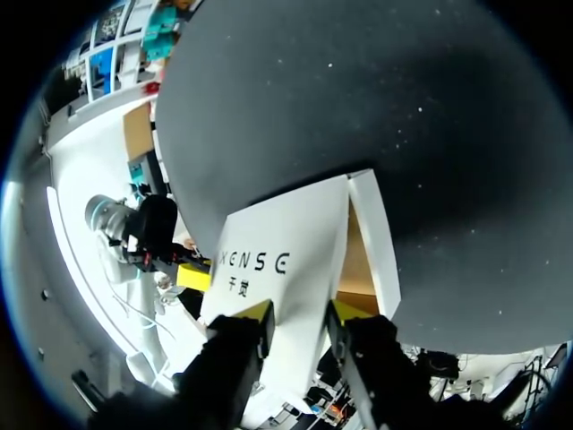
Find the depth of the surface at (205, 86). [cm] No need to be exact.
About 21 cm
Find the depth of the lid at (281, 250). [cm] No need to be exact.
About 15 cm
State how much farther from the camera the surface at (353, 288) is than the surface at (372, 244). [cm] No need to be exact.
About 8 cm
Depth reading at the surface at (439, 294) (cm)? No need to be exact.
About 14 cm
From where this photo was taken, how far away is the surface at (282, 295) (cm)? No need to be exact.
About 13 cm
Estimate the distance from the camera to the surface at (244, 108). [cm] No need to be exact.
About 19 cm
